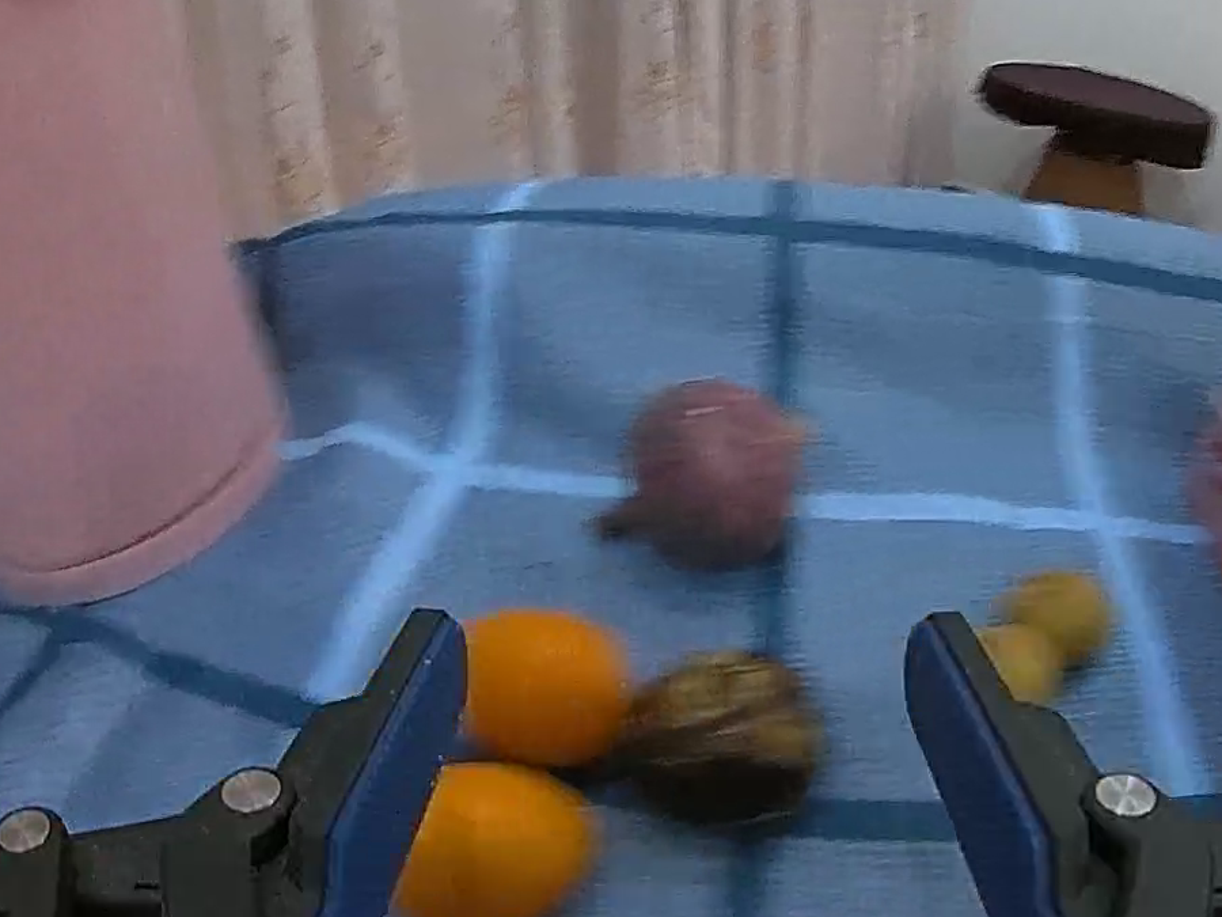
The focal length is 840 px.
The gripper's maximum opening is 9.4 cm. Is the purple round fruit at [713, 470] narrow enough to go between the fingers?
yes
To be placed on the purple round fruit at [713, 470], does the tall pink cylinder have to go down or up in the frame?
down
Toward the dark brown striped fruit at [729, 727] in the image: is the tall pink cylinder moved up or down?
down
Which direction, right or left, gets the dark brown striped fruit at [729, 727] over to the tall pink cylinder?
left
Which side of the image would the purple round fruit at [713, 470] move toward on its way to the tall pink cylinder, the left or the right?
left
